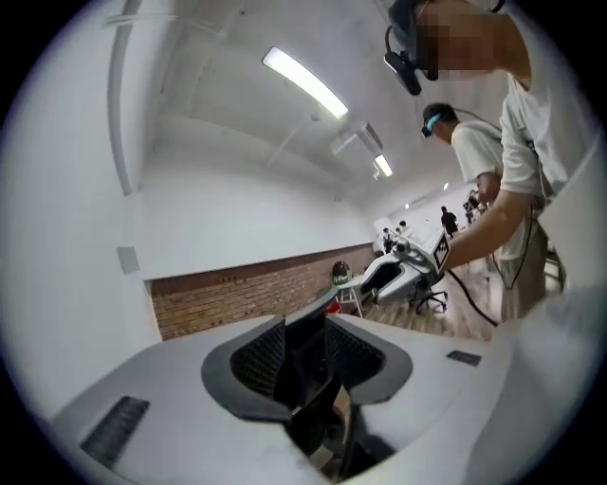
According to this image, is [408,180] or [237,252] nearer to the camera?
[237,252]

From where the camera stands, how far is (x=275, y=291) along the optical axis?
189.4cm

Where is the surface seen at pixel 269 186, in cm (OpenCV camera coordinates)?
(-63.2, -101.4, 241.5)

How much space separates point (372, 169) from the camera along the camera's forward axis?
341.3cm

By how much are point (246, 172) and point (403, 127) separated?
152.60 inches

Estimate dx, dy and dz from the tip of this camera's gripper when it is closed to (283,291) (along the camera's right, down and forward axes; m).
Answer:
(-0.325, 0.645, 1.863)

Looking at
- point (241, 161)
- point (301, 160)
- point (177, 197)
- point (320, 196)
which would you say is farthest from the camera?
point (320, 196)

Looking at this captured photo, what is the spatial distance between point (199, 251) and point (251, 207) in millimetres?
967

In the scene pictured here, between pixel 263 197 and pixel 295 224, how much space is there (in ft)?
2.369

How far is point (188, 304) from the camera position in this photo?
1133mm

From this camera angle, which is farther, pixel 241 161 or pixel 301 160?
pixel 301 160

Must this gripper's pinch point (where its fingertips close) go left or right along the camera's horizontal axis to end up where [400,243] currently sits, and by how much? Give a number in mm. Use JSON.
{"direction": "right", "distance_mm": 182}

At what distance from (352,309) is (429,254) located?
273.9cm

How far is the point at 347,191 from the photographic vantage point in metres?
4.088

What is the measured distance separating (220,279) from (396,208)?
16.993 feet

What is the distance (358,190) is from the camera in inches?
187.78

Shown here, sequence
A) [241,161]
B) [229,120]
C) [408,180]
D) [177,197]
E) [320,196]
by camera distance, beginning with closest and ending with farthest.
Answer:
[177,197] < [229,120] < [241,161] < [320,196] < [408,180]

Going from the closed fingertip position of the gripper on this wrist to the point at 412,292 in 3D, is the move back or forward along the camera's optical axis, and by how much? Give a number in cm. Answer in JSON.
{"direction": "forward", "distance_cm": 10.2}

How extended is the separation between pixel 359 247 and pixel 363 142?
9.464 ft

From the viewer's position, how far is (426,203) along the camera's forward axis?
3.748 m

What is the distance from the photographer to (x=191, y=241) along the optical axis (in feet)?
4.235

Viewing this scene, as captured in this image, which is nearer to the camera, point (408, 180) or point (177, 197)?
point (177, 197)

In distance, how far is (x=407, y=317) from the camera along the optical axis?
1811mm

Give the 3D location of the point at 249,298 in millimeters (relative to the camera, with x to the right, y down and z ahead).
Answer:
(-672, 686, 1609)

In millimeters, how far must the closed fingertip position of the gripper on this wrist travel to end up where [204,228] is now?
1775

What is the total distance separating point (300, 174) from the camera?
314.3cm

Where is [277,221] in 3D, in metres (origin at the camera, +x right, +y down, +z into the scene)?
(-0.446, -0.346, 2.251)
